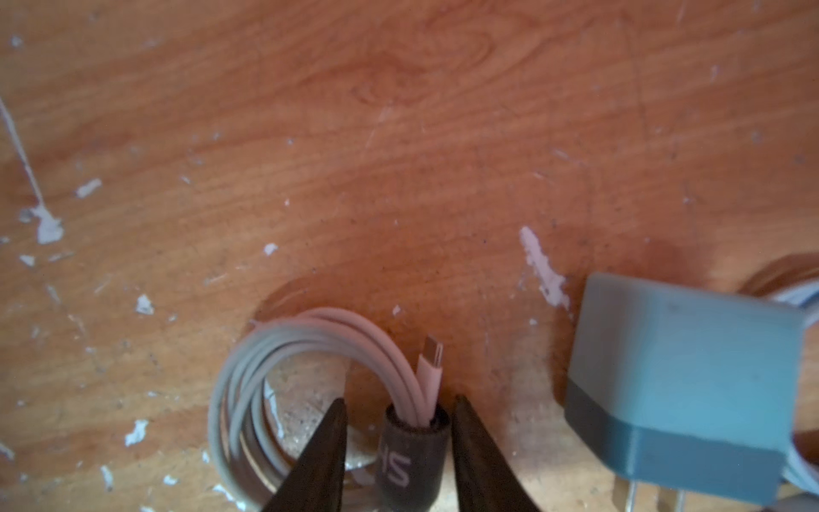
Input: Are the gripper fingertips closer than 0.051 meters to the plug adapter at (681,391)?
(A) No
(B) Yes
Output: A
